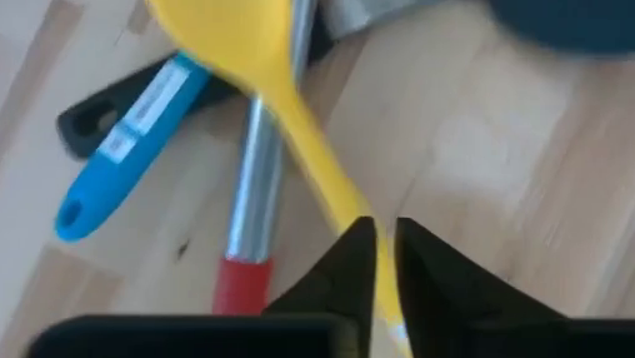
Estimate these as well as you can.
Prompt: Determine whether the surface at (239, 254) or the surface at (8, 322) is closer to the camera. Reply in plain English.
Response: That's the surface at (239, 254).

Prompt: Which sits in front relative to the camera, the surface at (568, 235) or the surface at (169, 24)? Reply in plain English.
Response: The closer one is the surface at (169, 24).

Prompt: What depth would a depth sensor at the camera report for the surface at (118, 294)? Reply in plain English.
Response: 18.4 cm or so.

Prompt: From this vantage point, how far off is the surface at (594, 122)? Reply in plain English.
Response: Maybe 15.9 cm.

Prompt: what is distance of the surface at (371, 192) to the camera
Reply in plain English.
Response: I'd estimate 17.1 cm.

